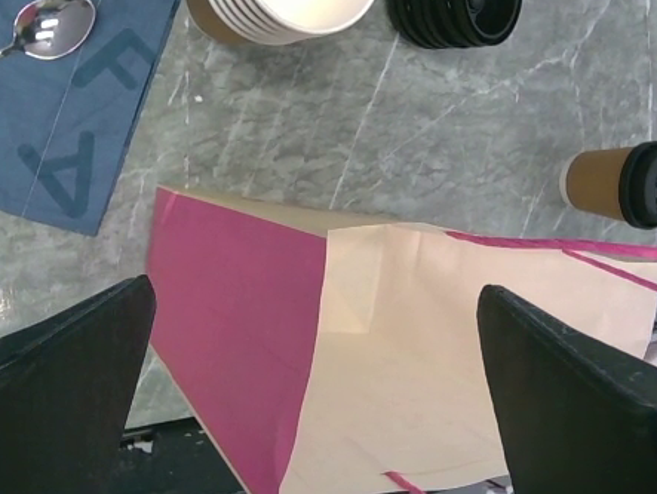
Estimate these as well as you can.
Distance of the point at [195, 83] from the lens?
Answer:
17.1 inches
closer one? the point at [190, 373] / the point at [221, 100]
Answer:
the point at [190, 373]
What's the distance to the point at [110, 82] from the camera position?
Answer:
15.9 inches
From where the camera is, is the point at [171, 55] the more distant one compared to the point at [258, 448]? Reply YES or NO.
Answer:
YES
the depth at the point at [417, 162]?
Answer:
21.3 inches
